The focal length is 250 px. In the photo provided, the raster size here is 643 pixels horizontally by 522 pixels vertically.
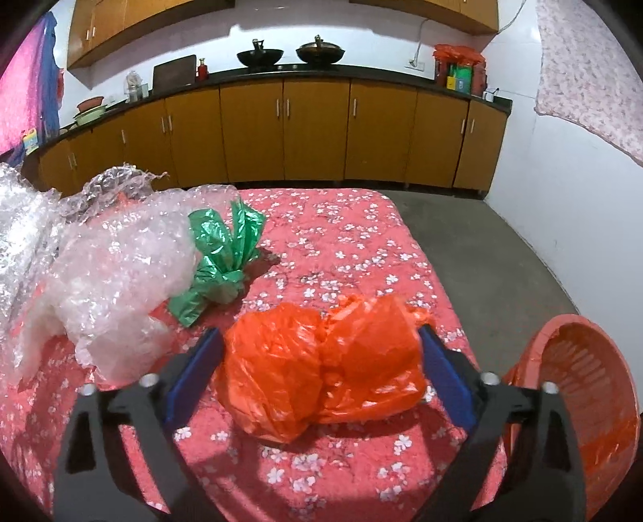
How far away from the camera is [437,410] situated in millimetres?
123

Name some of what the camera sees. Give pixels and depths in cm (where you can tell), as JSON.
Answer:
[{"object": "red flowered cloth", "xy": [345, 237], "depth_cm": 26.4}, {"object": "green plastic bag", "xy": [219, 257], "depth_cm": 18.0}, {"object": "crumpled orange plastic bag", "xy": [322, 361], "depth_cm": 10.4}, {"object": "orange basket", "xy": [582, 401]}, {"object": "white wall", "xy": [563, 180]}]

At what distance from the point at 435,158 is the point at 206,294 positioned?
1.653 m

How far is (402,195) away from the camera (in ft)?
5.000

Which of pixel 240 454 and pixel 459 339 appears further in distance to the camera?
pixel 459 339

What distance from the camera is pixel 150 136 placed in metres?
1.174

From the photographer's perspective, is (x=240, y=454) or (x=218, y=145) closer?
(x=240, y=454)

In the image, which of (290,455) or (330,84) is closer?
(290,455)

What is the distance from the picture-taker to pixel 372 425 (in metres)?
0.119

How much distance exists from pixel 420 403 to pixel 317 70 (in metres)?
1.475

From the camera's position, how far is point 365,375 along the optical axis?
0.333ft

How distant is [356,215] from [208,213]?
0.587 ft

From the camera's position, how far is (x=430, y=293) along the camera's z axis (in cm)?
20.2

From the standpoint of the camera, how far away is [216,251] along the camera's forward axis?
0.590ft

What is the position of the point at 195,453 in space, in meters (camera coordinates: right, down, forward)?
(-0.072, 0.110, 0.097)

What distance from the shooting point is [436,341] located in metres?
0.090

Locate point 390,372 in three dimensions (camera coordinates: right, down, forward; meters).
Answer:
(0.032, 0.049, 0.101)

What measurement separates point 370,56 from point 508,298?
6.090ft
